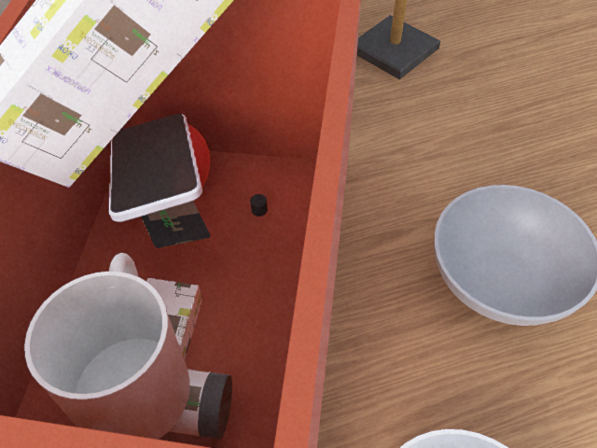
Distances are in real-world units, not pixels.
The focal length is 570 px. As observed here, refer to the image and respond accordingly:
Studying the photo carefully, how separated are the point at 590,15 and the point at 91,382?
0.726m

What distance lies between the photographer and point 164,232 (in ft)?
1.549

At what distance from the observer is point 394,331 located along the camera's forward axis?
0.503m

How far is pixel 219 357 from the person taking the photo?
0.488 metres

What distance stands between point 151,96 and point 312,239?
34.1 centimetres

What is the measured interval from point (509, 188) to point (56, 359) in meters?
0.405

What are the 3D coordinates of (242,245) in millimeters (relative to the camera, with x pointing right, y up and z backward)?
(-54, -20, -553)

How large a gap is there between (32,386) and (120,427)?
0.158m

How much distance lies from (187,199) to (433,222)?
260 millimetres

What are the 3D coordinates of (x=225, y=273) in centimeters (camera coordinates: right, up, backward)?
(-6.9, -4.6, -53.5)

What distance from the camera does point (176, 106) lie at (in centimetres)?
57.5

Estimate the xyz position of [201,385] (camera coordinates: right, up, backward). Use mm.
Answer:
(-72, -120, -426)

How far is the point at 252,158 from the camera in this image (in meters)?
0.617

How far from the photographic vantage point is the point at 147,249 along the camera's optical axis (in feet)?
1.809

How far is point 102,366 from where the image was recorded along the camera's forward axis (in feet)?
1.410

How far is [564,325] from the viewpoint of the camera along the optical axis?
50.4cm

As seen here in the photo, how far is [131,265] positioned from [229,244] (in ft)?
0.474

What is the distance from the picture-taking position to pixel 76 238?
1.756 ft
